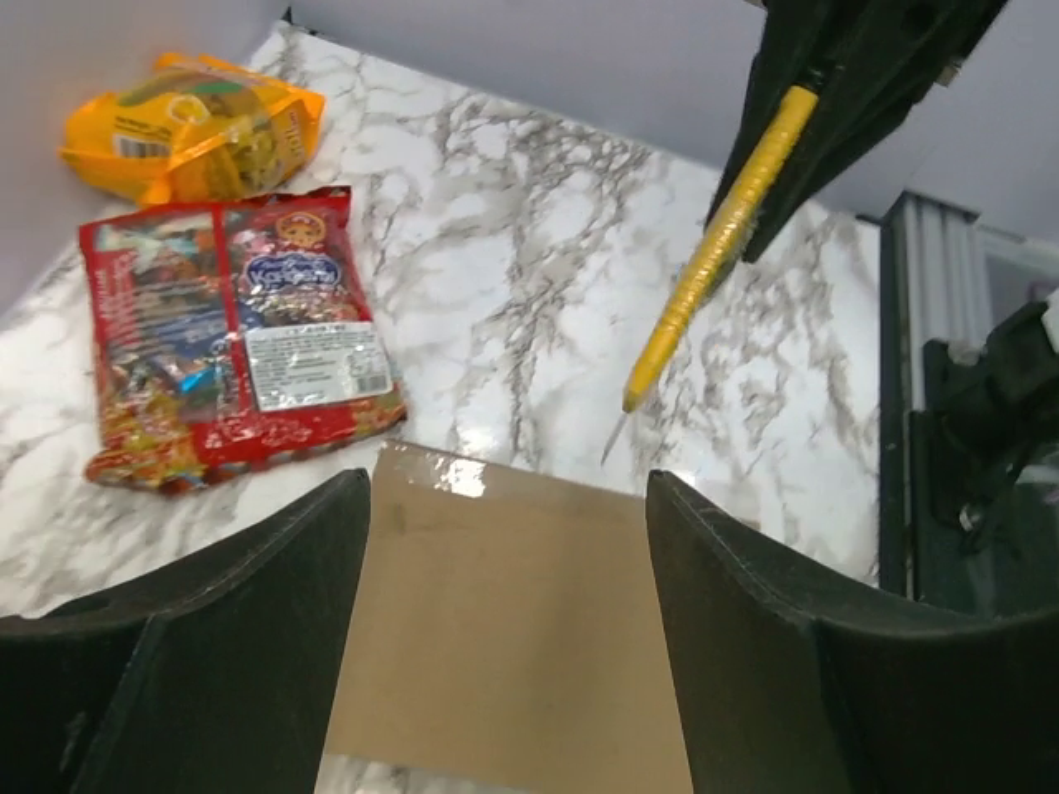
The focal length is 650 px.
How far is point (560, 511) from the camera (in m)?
0.421
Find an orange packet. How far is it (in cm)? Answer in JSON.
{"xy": [196, 133], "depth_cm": 50.1}
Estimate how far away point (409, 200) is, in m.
0.620
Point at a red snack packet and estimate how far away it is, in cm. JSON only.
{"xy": [234, 330], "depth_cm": 46.3}
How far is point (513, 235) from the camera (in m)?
0.620
